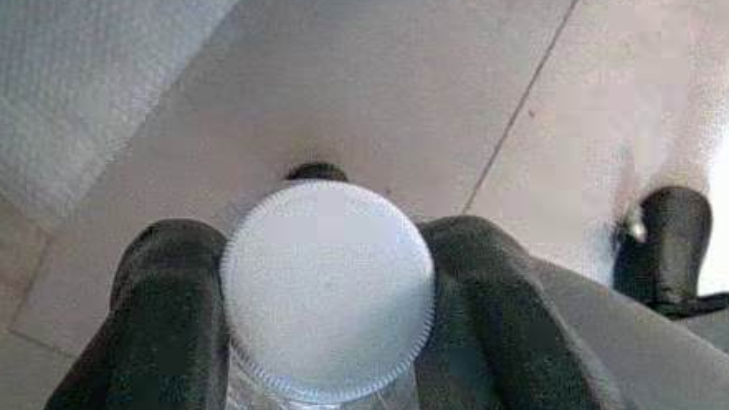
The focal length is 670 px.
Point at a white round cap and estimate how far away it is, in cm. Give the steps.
Location: (328, 266)
Edges: (328, 182), (328, 402)
Size in the image = 402 - 182 = 220 px
Actual size: about 2.8 cm
Depth = focal length * actual size / size in the image = 670 * 2.8 / 220 = 8.5 cm
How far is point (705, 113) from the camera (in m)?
0.622
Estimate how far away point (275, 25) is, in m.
0.585
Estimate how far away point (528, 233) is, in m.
0.646
